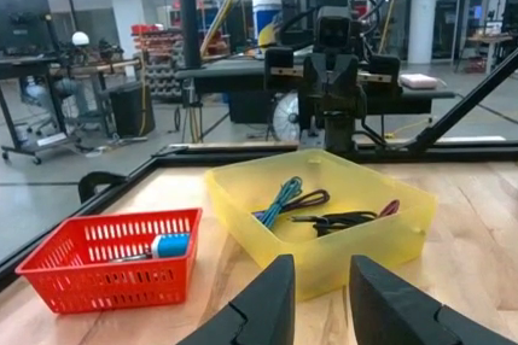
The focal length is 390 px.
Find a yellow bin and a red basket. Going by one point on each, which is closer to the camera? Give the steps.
Yellow bin: pixel (244, 183), depth ≈ 54.0 cm
Red basket: pixel (83, 284), depth ≈ 36.9 cm
Depths: 36.9 < 54.0
Closer: red basket
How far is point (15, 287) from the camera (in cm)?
43.1
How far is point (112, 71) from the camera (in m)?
3.566
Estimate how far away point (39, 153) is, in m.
3.251
